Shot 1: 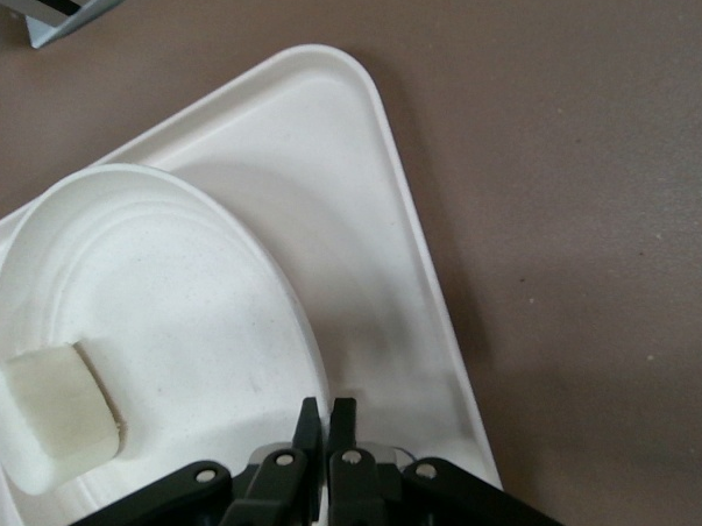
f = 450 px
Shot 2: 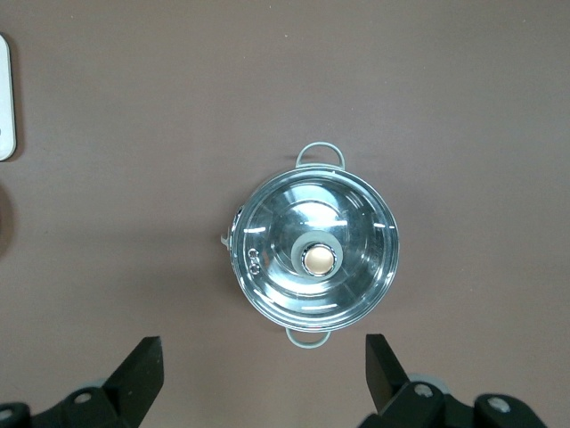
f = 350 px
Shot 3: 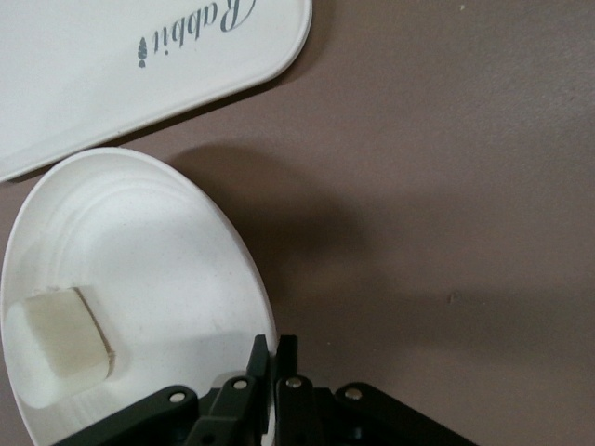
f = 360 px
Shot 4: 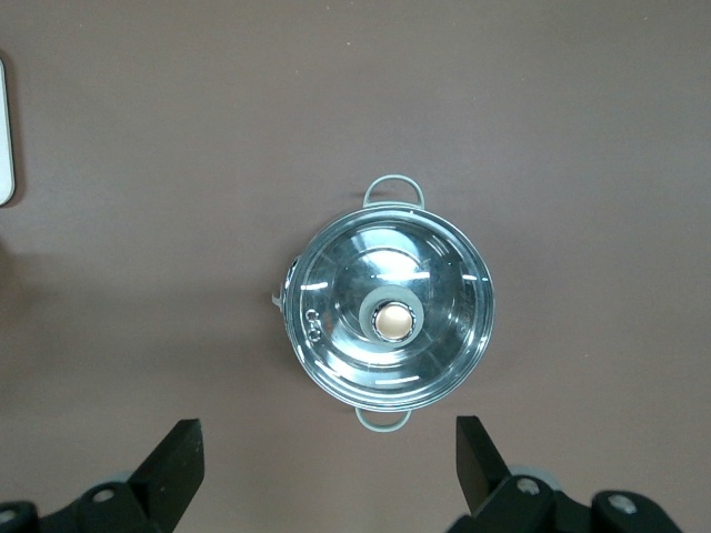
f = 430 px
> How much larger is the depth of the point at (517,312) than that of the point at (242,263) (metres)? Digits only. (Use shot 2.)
0.129
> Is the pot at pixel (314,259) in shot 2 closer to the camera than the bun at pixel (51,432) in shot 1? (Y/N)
N
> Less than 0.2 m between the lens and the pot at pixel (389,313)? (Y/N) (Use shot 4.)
N
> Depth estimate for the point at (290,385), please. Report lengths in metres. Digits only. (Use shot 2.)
0.648
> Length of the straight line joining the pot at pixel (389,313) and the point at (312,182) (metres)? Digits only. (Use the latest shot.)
0.249
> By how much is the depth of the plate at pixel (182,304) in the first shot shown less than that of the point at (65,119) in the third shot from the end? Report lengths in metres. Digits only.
0.400
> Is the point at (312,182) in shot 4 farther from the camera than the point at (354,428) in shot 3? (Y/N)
Y
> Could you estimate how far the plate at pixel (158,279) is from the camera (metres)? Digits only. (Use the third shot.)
0.199
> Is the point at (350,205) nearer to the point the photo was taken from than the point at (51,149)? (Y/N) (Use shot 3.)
Y
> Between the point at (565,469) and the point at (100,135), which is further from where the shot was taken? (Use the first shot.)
point at (100,135)
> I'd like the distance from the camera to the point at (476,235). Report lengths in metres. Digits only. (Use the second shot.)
0.626
